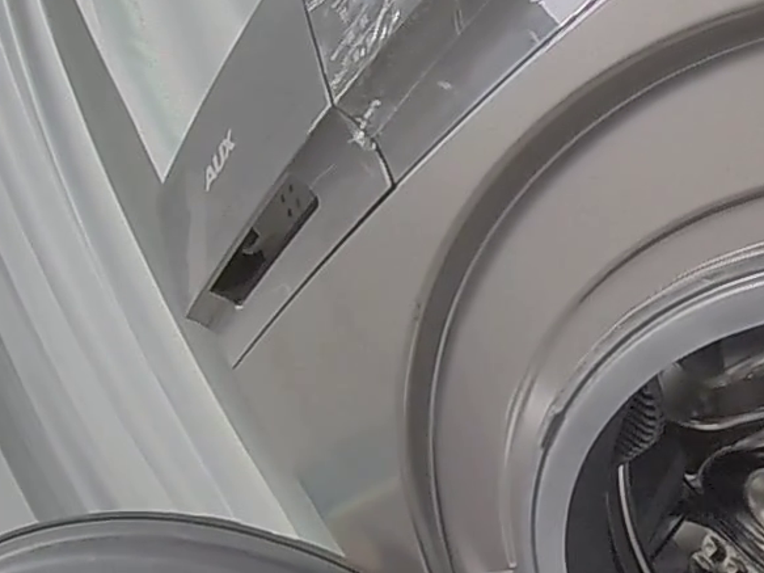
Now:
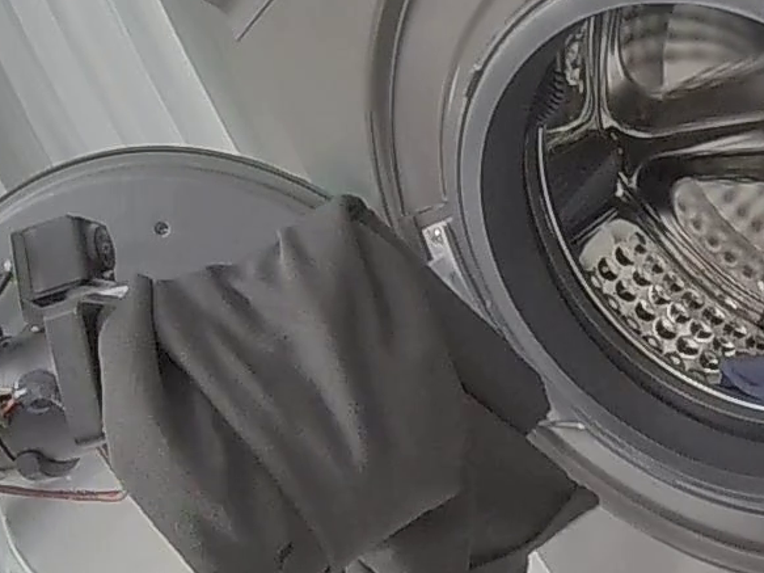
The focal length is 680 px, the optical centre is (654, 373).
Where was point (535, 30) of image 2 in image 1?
[641, 359]
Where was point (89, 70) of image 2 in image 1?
[92, 365]
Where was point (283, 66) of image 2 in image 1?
[290, 400]
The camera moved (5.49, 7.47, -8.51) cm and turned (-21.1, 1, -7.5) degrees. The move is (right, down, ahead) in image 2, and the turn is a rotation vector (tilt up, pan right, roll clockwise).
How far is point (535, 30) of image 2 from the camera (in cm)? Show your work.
In image 1: (641, 359)
Lens distortion: too large to triangulate
Depth ≈ 30.2 cm
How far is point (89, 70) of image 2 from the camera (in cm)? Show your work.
In image 1: (92, 365)
Lens distortion: too large to triangulate
Depth ≈ 130.4 cm
